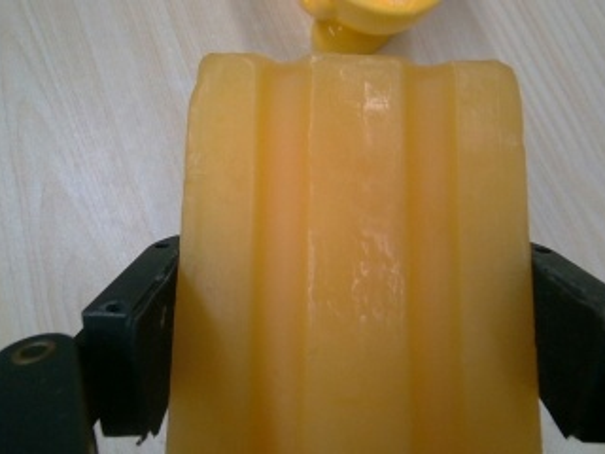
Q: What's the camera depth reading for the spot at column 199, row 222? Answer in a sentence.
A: From the lens, the spot at column 199, row 222 is about 0.080 m away.
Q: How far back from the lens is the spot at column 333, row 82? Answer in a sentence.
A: The distance between the camera and the spot at column 333, row 82 comes out to 0.083 m.
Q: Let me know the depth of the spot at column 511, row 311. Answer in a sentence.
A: The depth of the spot at column 511, row 311 is 0.077 m.
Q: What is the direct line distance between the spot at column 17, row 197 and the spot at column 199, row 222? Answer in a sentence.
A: Between the spot at column 17, row 197 and the spot at column 199, row 222, the distance is 0.155 m.
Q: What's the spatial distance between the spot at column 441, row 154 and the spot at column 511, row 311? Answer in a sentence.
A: Measured in 3D, the distance from the spot at column 441, row 154 to the spot at column 511, row 311 is 0.033 m.
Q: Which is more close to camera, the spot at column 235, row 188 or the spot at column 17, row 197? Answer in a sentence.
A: Looking at the spot at column 235, row 188 and the spot at column 17, row 197, what sits nearer the lens is the spot at column 235, row 188.
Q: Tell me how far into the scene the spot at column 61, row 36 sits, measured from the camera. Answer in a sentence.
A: From the viewpoint of this photo, the spot at column 61, row 36 is 0.205 m away.
